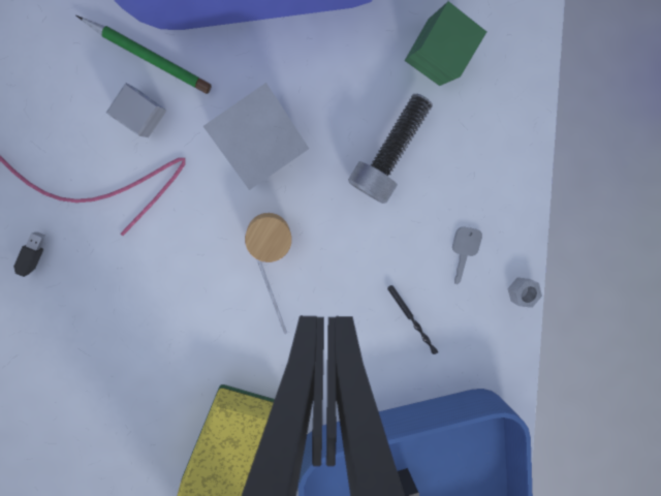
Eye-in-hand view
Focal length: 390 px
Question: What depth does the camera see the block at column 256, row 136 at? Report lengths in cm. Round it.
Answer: From the viewpoint of this photo, the block at column 256, row 136 is 27 centimetres away.

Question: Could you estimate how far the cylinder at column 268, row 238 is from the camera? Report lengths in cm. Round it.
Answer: From where the picture was taken, the cylinder at column 268, row 238 is about 31 centimetres away.

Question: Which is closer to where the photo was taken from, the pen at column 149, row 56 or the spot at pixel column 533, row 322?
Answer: The nearer to the camera, of the pen at column 149, row 56 and the spot at pixel column 533, row 322, is the pen at column 149, row 56.

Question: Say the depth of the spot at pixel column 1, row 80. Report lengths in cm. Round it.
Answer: The photo places the spot at pixel column 1, row 80 at a depth of 29 centimetres.

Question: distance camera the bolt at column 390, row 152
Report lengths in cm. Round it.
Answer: The photo places the bolt at column 390, row 152 at a depth of 31 centimetres.

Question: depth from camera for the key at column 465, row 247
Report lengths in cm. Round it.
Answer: The photo places the key at column 465, row 247 at a depth of 37 centimetres.

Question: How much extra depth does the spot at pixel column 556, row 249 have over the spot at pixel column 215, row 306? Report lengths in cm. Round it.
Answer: From the camera, the spot at pixel column 556, row 249 is more distant than the spot at pixel column 215, row 306 by 101 centimetres.

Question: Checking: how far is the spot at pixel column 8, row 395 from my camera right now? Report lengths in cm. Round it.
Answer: Along the camera's viewing axis, the spot at pixel column 8, row 395 is 34 centimetres out.

